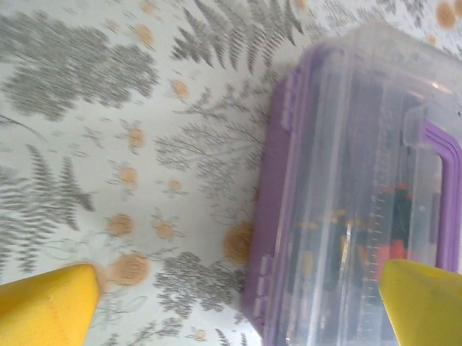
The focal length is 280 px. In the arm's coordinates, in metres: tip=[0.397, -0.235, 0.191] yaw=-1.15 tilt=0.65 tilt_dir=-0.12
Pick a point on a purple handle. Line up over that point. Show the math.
Purple handle: at (446, 147)
Spot straight below the gripper: (167, 229)
Error right in the picture ~ 0.191 m
Error up in the picture ~ 0.062 m
Picture right, in the arm's axes = (cos(yaw), sin(yaw)) = (cos(-1.15), sin(-1.15)) = (0.408, -0.913)
Picture up, in the arm's axes = (-sin(yaw), cos(yaw)) = (0.913, 0.408)
Move = error right * picture right + error up * picture up = 0.191 * (0.408, -0.913) + 0.062 * (0.913, 0.408) = (0.135, -0.149) m
Goal = tip + move = (0.397, -0.235) + (0.135, -0.149) = (0.532, -0.384) m
Distance to move = sqrt(0.135**2 + (-0.149)**2) = 0.201 m
Lined up before moving (within 0.02 m)? 0.201 >= 0.02, so no
